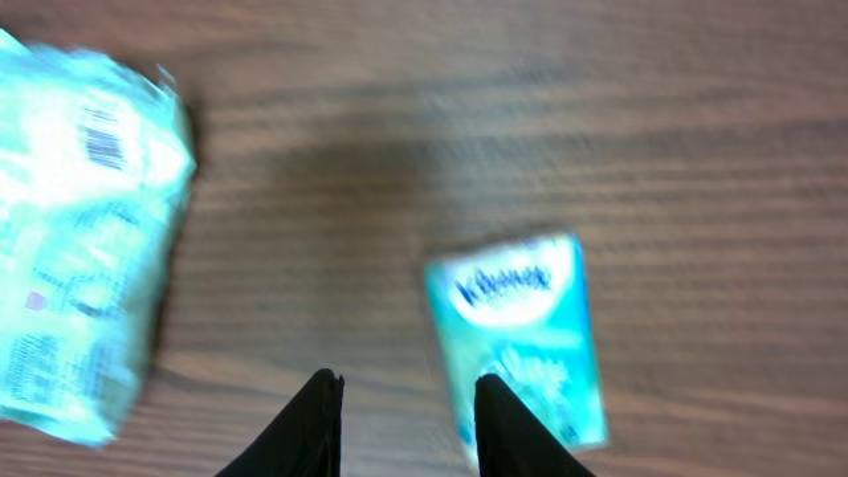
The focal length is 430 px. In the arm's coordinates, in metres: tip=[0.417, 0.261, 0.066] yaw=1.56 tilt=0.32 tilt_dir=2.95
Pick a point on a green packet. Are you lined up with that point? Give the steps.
Green packet: at (508, 290)
Going straight down, the gripper lands at: (409, 307)
Error right in the picture ≈ 0.037 m
Error up in the picture ≈ 0.008 m
Picture right, in the arm's axes = (cos(yaw), sin(yaw)) = (cos(1.56), sin(1.56)) = (0.011, 1.000)
Picture up, in the arm's axes = (-sin(yaw), cos(yaw)) = (-1.000, 0.011)
Move = error right × picture right + error up × picture up = 0.037 × (0.011, 1.000) + 0.008 × (-1.000, 0.011) = (-0.008, 0.037) m
Target = tip + move = (0.417, 0.261) + (-0.008, 0.037) = (0.409, 0.298) m
Length of the move = √((-0.008)² + 0.037²) = 0.038 m
Lined up (within 0.02 m)? 0.038 ≥ 0.02, so no
